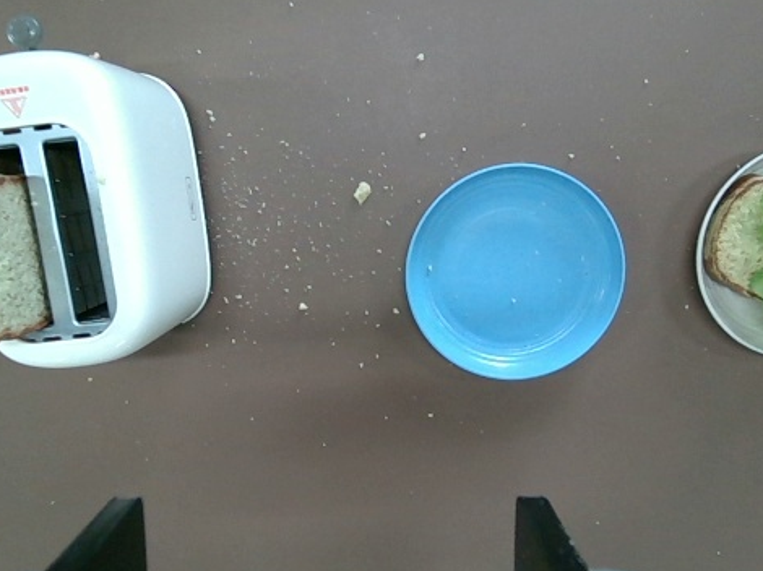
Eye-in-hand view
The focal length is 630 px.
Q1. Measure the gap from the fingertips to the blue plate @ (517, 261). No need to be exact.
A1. 45 cm.

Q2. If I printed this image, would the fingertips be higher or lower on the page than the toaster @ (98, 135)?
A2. Lower.

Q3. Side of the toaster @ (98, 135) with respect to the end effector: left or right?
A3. Left.

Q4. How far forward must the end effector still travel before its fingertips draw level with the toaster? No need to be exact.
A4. 27 cm.

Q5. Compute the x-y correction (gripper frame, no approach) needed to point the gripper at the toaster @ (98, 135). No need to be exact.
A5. Left 17 cm; up 13 cm.

